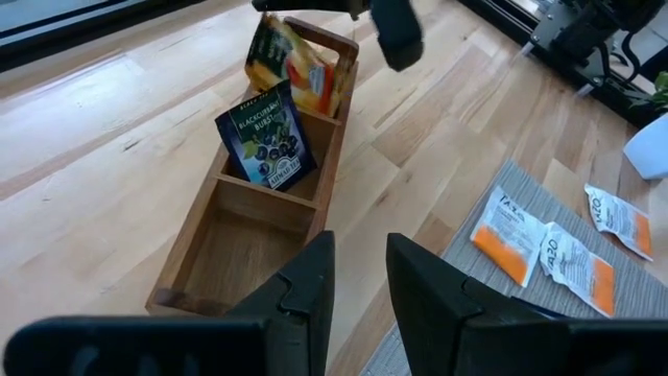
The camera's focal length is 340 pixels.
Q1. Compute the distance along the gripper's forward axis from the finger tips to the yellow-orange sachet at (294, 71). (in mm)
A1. Approx. 179 millimetres.

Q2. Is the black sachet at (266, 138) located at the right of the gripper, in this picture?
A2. No

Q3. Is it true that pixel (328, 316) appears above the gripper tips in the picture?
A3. No.

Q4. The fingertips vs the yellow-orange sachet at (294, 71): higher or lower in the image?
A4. In the image, the fingertips appear lower than the yellow-orange sachet at (294, 71).

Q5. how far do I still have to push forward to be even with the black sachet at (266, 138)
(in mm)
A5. It's 134 millimetres.

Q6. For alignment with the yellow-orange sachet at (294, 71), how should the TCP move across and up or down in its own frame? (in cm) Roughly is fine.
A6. You'd move 4 centimetres left and 5 centimetres up.

